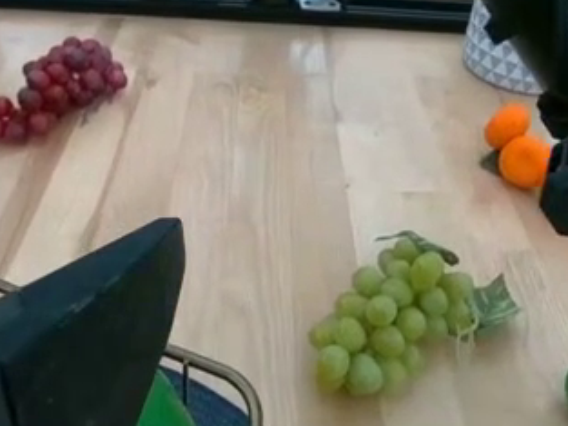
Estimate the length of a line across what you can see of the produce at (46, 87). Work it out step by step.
Actual size ≈ 5.2 cm
Opposite edges: (31, 62), (62, 115)
Size in pixels = sqrt((62 - 31)^2 + (115 - 62)^2) = 61 px
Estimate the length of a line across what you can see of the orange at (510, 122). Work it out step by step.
Actual size ≈ 4.6 cm
Opposite edges: (489, 144), (526, 107)
Size in pixels = sqrt((526 - 489)^2 + (144 - 107)^2) = 52 px
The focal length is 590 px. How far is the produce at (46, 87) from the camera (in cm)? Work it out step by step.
Distance from the camera = focal length * actual size / size in pixels = 590 * 5.2 / 61 = 50.3 cm
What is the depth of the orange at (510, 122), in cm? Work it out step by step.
Distance from the camera = focal length * actual size / size in pixels = 590 * 4.6 / 52 = 52.2 cm
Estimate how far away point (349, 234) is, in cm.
44.4
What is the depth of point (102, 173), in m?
0.470
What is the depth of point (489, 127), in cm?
52.6
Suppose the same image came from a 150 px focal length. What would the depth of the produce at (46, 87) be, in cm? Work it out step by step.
Distance from the camera = focal length * actual size / size in pixels = 150 * 5.2 / 61 = 12.8 cm
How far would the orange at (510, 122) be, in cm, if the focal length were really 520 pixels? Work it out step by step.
Distance from the camera = focal length * actual size / size in pixels = 520 * 4.6 / 52 = 46.0 cm
